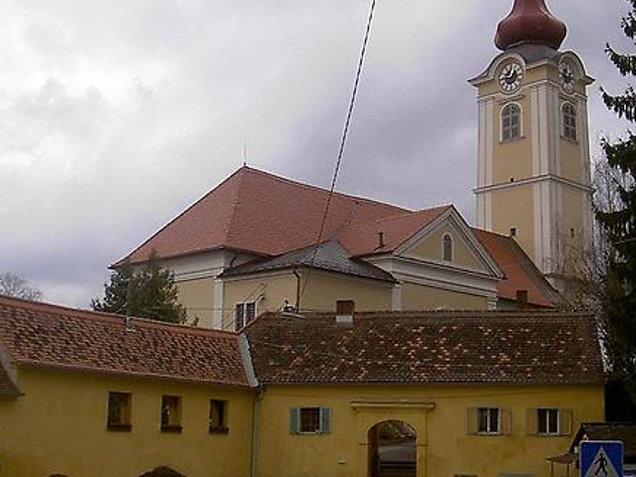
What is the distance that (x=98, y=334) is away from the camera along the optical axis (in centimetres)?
3582

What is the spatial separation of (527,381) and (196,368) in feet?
35.1

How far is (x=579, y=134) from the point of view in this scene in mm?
76274

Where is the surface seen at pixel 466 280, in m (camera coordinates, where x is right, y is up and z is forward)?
(7.57, -2.16, 59.53)

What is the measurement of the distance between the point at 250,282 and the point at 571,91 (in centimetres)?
3079

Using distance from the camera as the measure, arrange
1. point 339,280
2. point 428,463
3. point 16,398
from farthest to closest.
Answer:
point 339,280, point 428,463, point 16,398

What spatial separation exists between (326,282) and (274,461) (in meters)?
15.8

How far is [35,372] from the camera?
106ft

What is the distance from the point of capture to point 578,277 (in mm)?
55187

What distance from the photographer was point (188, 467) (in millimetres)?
37040

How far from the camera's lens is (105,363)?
34.7 metres

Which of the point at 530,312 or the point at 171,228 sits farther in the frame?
the point at 171,228

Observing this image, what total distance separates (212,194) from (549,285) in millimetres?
22060

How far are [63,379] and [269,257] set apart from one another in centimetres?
2293

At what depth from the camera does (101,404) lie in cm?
3447

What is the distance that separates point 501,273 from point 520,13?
21.9 meters

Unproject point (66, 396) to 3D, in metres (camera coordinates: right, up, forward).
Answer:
(-7.26, -4.54, 33.34)

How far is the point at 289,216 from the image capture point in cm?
5843

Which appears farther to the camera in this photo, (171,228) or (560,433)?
(171,228)

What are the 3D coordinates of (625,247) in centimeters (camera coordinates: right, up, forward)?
(825, -24, 3137)

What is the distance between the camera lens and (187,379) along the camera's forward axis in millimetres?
36837

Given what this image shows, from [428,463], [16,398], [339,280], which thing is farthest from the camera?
[339,280]

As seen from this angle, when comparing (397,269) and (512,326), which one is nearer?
(512,326)
